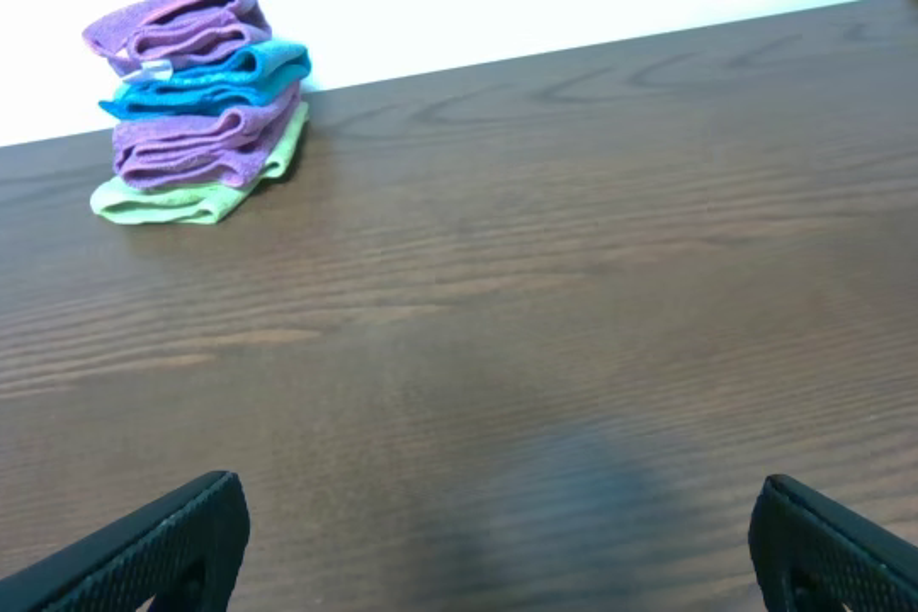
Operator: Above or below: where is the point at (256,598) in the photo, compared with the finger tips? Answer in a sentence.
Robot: In the photo, the point at (256,598) is below the finger tips.
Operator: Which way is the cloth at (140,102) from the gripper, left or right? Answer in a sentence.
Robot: To line up with the cloth at (140,102), the gripper must shift left.
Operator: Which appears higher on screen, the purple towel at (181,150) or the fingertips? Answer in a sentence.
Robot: The purple towel at (181,150) is higher in the photo.
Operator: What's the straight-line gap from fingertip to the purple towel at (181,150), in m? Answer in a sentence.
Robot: The Euclidean distance from the gripper fingertips to the purple towel at (181,150) is 0.405m.
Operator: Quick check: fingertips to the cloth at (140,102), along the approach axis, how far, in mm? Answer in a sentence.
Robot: In the pointing direction, the distance still to close between the jaws and the cloth at (140,102) is 355mm.
